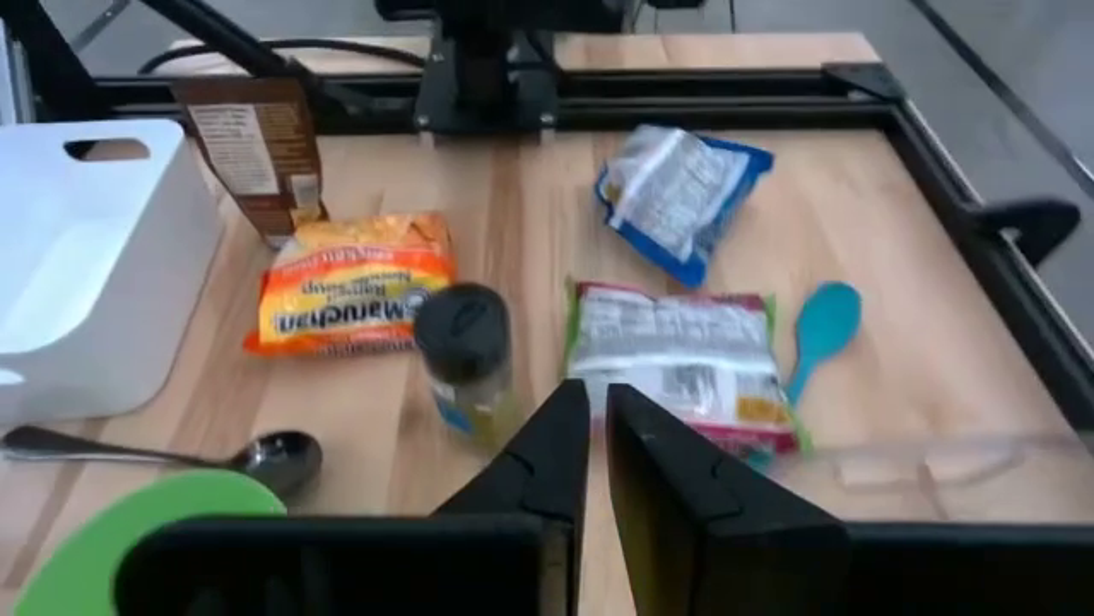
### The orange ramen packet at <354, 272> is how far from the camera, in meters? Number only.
0.367

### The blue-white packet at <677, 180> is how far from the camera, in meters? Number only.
0.390

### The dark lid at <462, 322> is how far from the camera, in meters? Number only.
0.248

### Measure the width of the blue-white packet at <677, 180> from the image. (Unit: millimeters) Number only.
93

